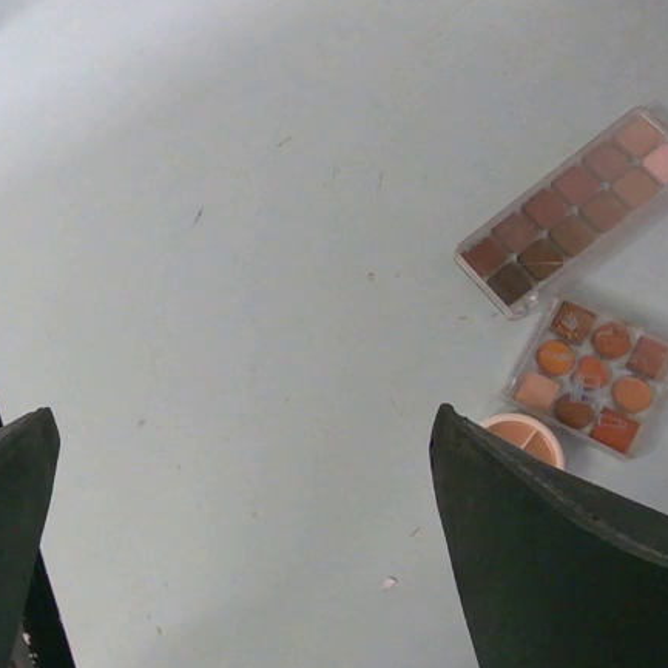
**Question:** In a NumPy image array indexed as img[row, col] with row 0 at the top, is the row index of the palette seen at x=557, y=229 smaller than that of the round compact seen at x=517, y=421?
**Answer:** Yes

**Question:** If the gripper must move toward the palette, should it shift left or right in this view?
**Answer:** Right

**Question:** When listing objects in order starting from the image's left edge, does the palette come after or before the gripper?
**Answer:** After

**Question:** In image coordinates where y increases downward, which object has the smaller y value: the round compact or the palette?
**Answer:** The palette

